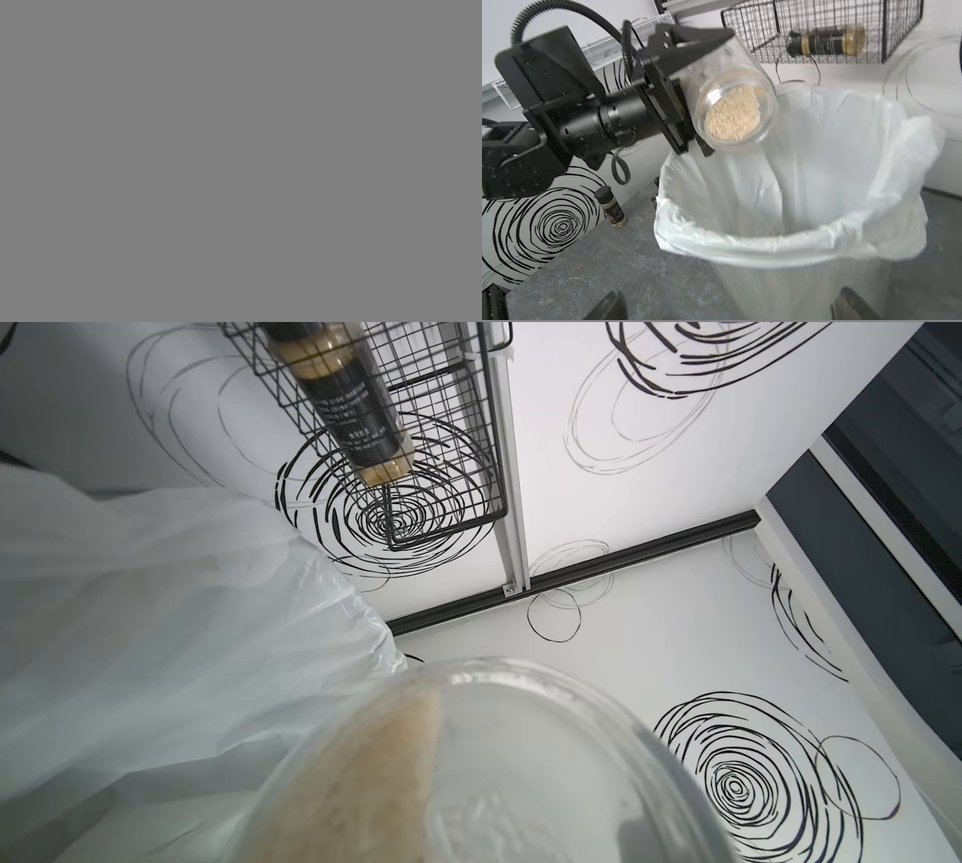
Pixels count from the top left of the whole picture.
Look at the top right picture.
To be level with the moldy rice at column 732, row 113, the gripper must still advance 6.9in.
